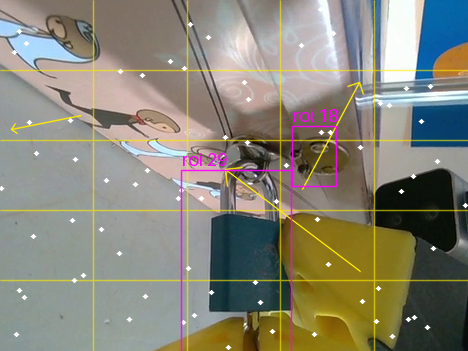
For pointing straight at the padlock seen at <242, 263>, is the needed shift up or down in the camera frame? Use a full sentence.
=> To face the padlock seen at <242, 263> head-on, the arm should shift in its camera frame up.
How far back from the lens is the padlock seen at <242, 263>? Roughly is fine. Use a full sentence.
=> The padlock seen at <242, 263> is at a depth of 4 inches.
